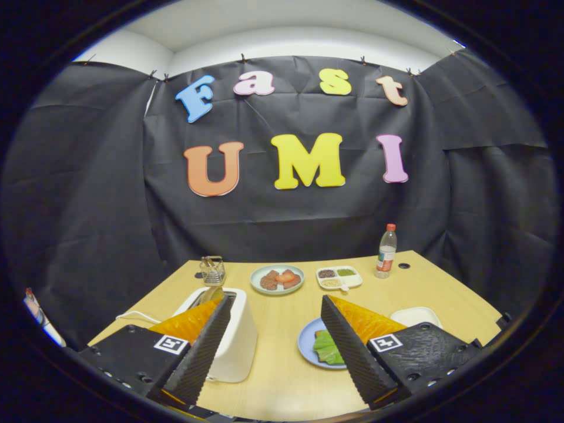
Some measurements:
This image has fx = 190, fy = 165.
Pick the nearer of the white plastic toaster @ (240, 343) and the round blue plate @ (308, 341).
The white plastic toaster is nearer.

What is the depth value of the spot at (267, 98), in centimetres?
About 83.7 centimetres.

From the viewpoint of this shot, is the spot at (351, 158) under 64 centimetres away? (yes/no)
No.

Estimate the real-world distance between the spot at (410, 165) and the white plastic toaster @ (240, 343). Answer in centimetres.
My estimate is 115.9 centimetres.

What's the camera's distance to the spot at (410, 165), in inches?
Its depth is about 34.0 inches.

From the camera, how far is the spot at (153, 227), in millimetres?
Estimated at 829 millimetres.

